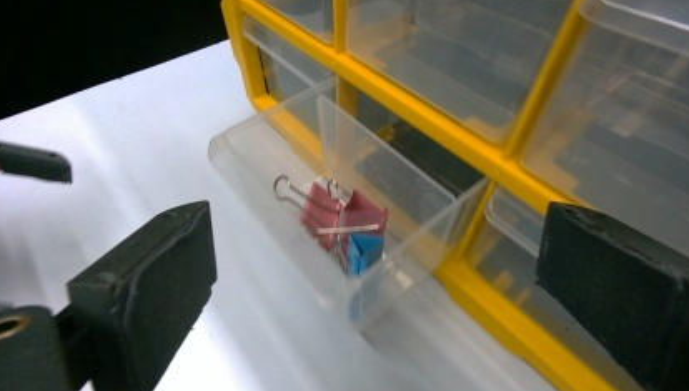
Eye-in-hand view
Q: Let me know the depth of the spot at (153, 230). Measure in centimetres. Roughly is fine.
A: Roughly 7 cm.
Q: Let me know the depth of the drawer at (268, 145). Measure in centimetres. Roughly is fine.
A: Roughly 23 cm.
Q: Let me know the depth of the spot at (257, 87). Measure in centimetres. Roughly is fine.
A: Roughly 35 cm.
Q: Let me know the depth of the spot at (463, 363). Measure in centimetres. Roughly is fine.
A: Roughly 22 cm.
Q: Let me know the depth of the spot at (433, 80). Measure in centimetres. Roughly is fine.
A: Roughly 18 cm.
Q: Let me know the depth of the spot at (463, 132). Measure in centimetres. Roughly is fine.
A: Roughly 18 cm.
